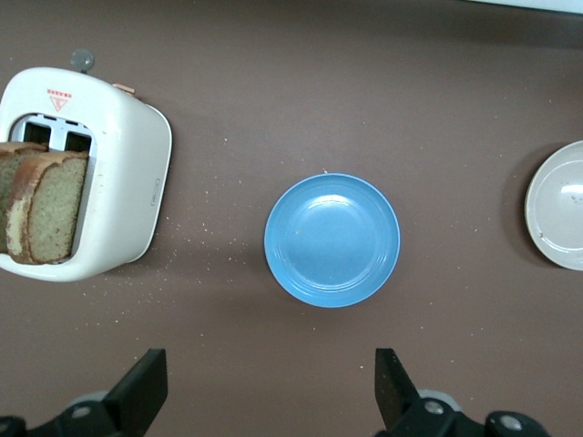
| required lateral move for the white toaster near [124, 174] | left |
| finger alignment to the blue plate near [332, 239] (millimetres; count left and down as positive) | -66, -3 |
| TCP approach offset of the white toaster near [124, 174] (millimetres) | 224 |
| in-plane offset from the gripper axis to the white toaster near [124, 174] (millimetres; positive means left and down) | 174, -95 |
